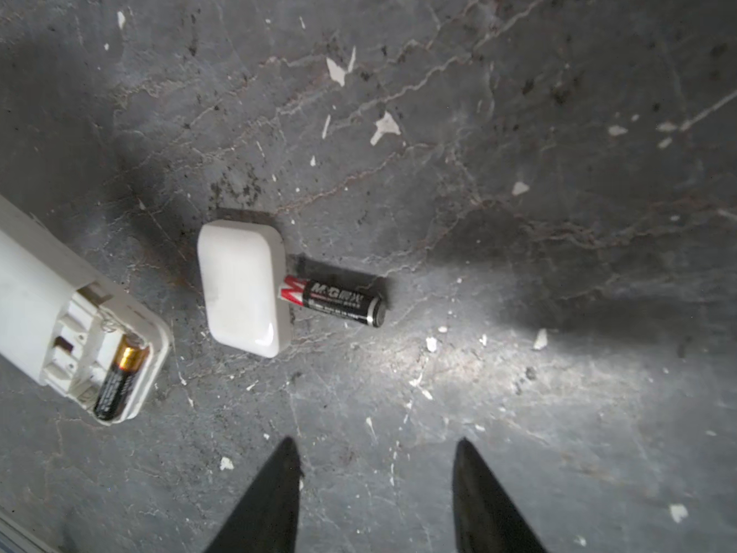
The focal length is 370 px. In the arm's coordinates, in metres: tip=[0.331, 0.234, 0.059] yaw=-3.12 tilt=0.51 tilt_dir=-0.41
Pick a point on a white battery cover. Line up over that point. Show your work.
White battery cover: pixel (242, 288)
Where the gripper would land: (432, 358)
Offset right in the picture ≈ -0.078 m
Offset up in the picture ≈ 0.018 m
Picture right, in the arm's axes = (cos(yaw), sin(yaw)) = (cos(-3.12), sin(-3.12)) = (-1.000, -0.022)
Picture up, in the arm's axes = (-sin(yaw), cos(yaw)) = (0.022, -1.000)
Move = offset right · picture right + offset up · picture up = -0.078 · (-1.000, -0.022) + 0.018 · (0.022, -1.000) = (0.078, -0.016) m
Goal = tip + move = (0.331, 0.234) + (0.078, -0.016) = (0.409, 0.218) m
Length of the move = √(0.078² + (-0.016)²) = 0.080 m
Lined up to begin with (within 0.02 m)? 0.080 ≥ 0.02, so no
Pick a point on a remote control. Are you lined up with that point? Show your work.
Remote control: pixel (12, 285)
Where the gripper would land: (432, 358)
Offset right in the picture ≈ -0.144 m
Offset up in the picture ≈ 0.024 m
Picture right, in the arm's axes = (cos(yaw), sin(yaw)) = (cos(-3.12), sin(-3.12)) = (-1.000, -0.022)
Picture up, in the arm's axes = (-sin(yaw), cos(yaw)) = (0.022, -1.000)
Move = offset right · picture right + offset up · picture up = -0.144 · (-1.000, -0.022) + 0.024 · (0.022, -1.000) = (0.145, -0.021) m
Goal = tip + move = (0.331, 0.234) + (0.145, -0.021) = (0.476, 0.213) m
Length of the move = √(0.145² + (-0.021)²) = 0.147 m
Lined up (within 0.02 m)? 0.147 ≥ 0.02, so no
